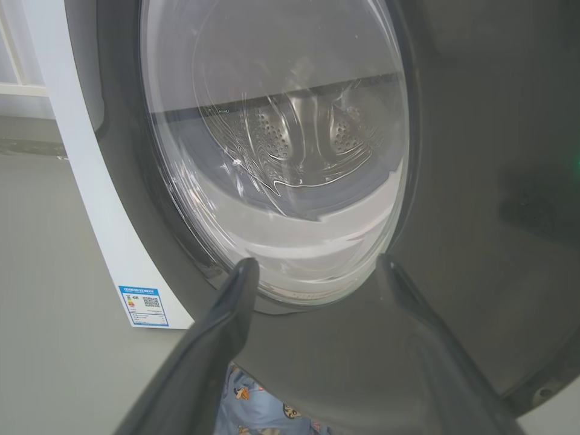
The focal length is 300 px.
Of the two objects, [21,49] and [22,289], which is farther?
[21,49]

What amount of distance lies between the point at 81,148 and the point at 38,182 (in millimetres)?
873

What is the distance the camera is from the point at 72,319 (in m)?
0.63

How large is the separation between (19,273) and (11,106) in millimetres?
907

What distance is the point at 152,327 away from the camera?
0.59 metres

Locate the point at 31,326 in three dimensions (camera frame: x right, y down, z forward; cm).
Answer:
(-49.2, 20.8, 60.9)

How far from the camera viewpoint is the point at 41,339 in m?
0.59

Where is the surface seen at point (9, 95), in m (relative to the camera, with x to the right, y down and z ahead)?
(-1.080, -0.473, 1.213)

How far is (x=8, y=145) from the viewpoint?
1152 mm

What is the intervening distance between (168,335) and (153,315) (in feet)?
0.20

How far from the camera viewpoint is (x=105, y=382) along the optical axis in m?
0.53

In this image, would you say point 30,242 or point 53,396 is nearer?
point 53,396

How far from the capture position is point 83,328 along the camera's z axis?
2.008 ft

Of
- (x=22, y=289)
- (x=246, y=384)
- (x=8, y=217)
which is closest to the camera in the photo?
(x=246, y=384)

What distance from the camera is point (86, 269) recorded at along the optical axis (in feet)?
2.43

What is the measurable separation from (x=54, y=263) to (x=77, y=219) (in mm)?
183

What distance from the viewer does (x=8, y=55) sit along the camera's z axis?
41.63 inches

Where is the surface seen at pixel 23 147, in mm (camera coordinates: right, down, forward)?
(-982, -258, 1174)

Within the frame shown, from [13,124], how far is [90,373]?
1.19 meters

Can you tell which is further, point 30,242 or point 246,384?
point 30,242

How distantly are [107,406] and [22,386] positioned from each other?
0.15 meters

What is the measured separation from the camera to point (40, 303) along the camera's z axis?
65.5cm

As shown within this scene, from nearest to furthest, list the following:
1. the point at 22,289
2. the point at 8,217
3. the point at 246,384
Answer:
the point at 246,384 → the point at 22,289 → the point at 8,217
